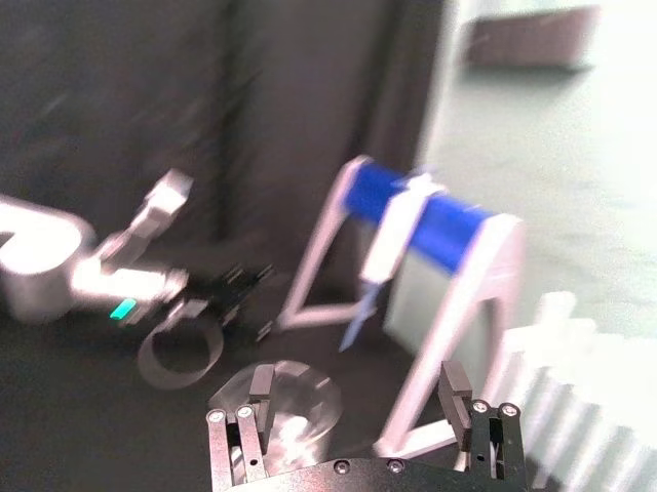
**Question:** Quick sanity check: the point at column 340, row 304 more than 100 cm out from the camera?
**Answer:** No

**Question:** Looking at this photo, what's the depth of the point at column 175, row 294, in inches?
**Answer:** 17.8 in

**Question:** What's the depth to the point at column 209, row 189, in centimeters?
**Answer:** 87.5 cm

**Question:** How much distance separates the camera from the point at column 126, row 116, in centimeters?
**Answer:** 74.6 cm

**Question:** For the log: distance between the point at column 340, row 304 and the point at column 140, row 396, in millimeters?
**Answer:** 387 mm

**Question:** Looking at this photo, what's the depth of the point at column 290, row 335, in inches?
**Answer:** 25.1 in

